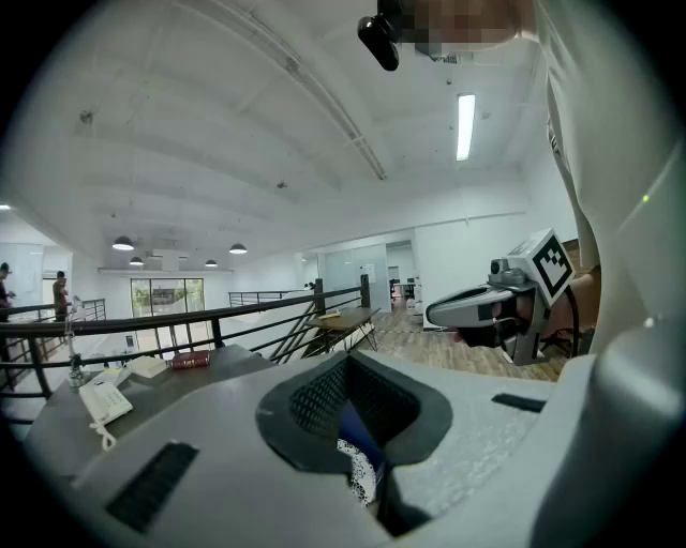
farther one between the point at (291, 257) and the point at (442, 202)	point at (291, 257)
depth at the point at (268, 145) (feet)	7.5
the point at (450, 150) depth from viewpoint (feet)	7.7
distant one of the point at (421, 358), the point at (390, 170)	point at (390, 170)
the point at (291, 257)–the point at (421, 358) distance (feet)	13.8
